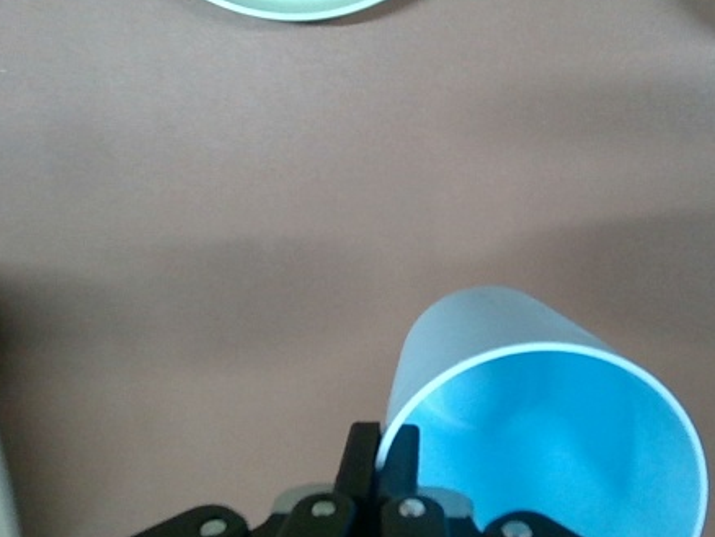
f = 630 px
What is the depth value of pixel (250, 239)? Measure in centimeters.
It's about 36.4 centimeters away.
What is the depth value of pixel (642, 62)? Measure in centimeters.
It's about 30.6 centimeters away.
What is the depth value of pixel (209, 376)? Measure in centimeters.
It's about 39.3 centimeters away.
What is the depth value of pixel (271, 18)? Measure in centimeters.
It's about 32.6 centimeters away.
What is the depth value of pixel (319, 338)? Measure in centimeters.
It's about 37.7 centimeters away.
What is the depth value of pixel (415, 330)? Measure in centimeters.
It's about 19.9 centimeters away.
